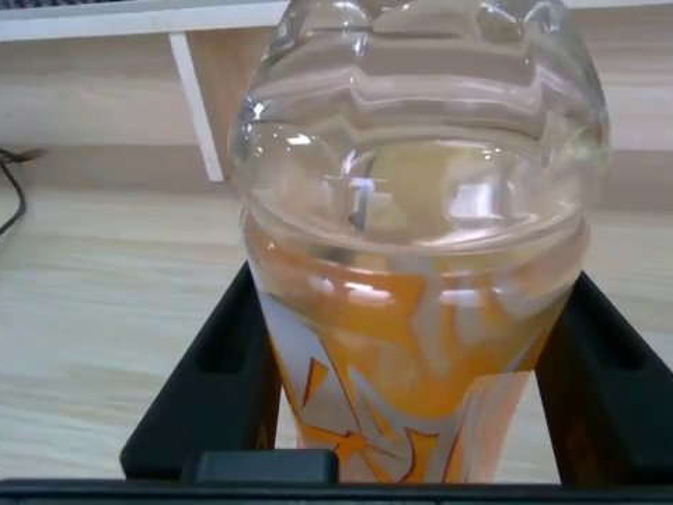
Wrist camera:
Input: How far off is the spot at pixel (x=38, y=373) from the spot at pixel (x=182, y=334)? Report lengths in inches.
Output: ~3.8 in
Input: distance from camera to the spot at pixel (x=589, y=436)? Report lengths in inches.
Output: Around 3.0 in.
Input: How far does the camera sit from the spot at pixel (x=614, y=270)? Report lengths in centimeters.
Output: Its depth is about 33.0 cm.
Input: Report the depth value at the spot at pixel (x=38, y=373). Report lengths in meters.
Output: Looks like 0.328 m.
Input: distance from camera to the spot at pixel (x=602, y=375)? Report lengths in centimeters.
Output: 7.6 cm, roughly.
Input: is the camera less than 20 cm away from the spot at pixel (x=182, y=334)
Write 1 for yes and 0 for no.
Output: 0
